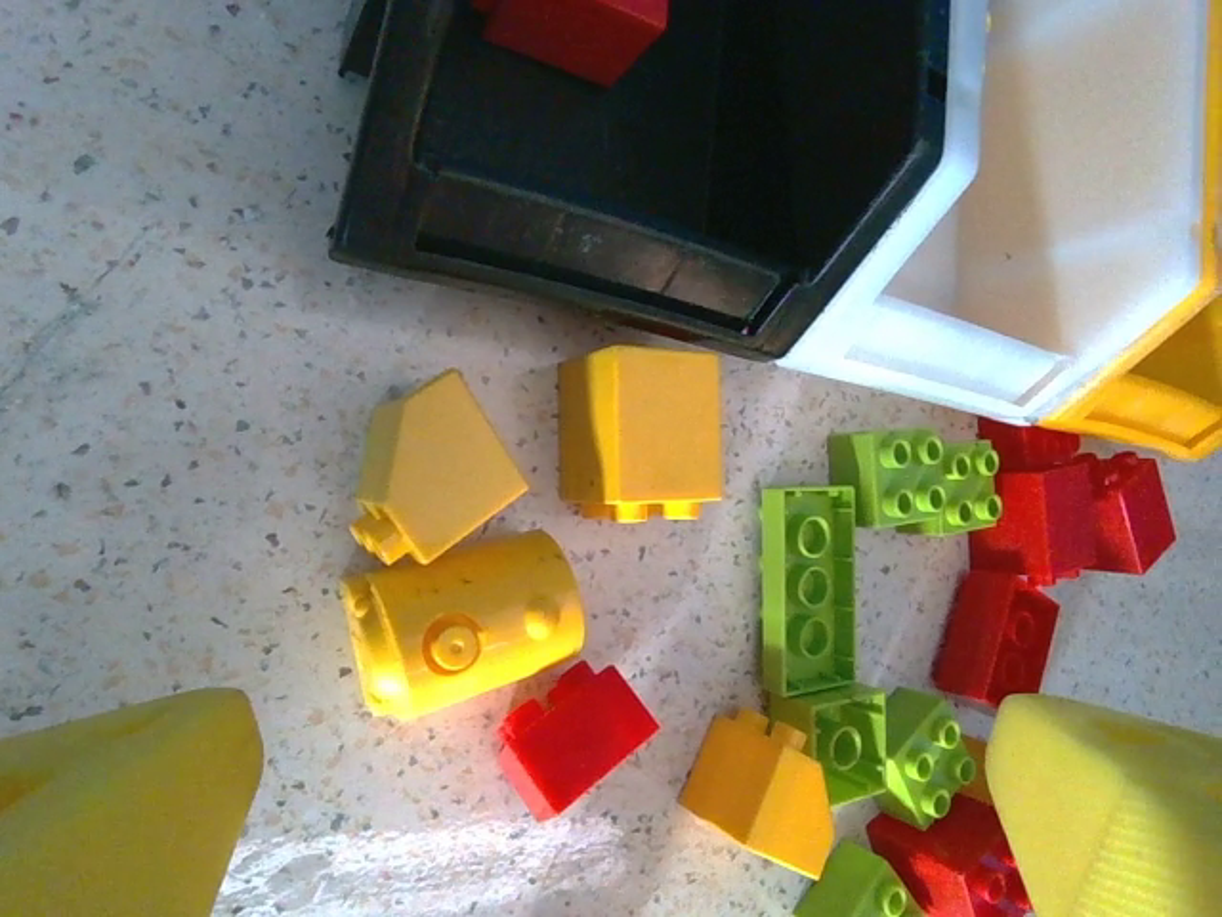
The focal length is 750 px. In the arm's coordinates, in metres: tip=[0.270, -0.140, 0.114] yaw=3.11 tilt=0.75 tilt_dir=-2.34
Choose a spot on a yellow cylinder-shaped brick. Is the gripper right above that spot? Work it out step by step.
Yellow cylinder-shaped brick: at (459, 623)
Where the gripper would land: (441, 637)
Error right in the image: about 0.005 m
Error up in the image: about 0.002 m
Image right, in the arm's axes = (cos(yaw), sin(yaw)) = (cos(3.11), sin(3.11)) = (-1.000, 0.032)
Image up, in the arm's axes = (-sin(yaw), cos(yaw)) = (-0.032, -1.000)
Move = error right * image right + error up * image up = 0.005 * (-1.000, 0.032) + 0.002 * (-0.032, -1.000) = (-0.005, -0.002) m
New position = tip + move = (0.270, -0.140) + (-0.005, -0.002) = (0.265, -0.142) m
Distance to move = sqrt((-0.005)^2 + (-0.002)^2) = 0.005 m
Lined up (within 0.02 m)? 0.005 < 0.02, so yes
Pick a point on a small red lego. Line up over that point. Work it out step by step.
Small red lego: at (577, 736)
Where the gripper would land: (441, 637)
Error right in the image: about 0.033 m
Error up in the image: about -0.025 m
Image right, in the arm's axes = (cos(yaw), sin(yaw)) = (cos(3.11), sin(3.11)) = (-1.000, 0.032)
Image up, in the arm's axes = (-sin(yaw), cos(yaw)) = (-0.032, -1.000)
Move = error right * image right + error up * image up = 0.033 * (-1.000, 0.032) + (-0.025) * (-0.032, -1.000) = (-0.032, 0.026) m
New position = tip + move = (0.270, -0.140) + (-0.032, 0.026) = (0.238, -0.114) m
Distance to move = sqrt((-0.032)^2 + 0.026^2) = 0.041 m
Lined up to begin with (within 0.02 m)? 0.041 >= 0.02, so no
